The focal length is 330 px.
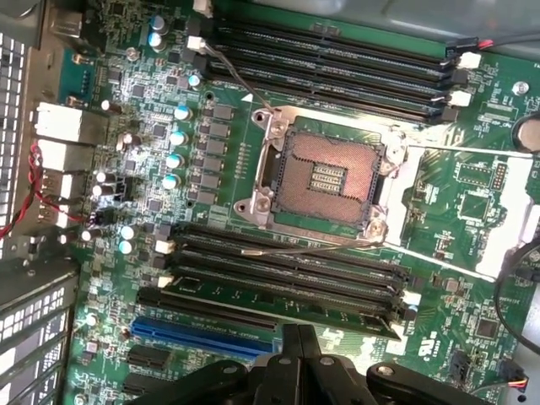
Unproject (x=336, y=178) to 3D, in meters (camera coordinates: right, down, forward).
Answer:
(0.041, -0.017, 0.203)

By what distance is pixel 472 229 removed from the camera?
0.204 m

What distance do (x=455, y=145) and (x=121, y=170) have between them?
0.675ft

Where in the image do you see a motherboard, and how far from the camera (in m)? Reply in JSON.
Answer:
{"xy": [472, 211], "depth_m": 0.203}

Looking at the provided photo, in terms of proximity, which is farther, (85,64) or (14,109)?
(85,64)

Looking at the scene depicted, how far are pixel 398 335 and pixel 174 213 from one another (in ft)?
0.506

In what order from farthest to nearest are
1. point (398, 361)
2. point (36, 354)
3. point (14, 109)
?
point (398, 361), point (36, 354), point (14, 109)

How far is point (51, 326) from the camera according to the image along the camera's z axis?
0.653 feet

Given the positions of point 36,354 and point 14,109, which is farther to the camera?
point 36,354

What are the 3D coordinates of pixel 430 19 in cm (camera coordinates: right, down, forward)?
(8.6, -9.9, 17.4)

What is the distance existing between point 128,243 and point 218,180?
0.068m

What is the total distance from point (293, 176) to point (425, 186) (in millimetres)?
82

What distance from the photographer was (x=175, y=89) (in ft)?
0.659

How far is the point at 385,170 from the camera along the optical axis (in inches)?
7.88

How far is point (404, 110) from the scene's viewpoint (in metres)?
0.193

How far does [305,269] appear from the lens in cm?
20.7

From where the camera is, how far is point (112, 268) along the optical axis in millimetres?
215

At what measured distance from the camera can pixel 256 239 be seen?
0.206 meters
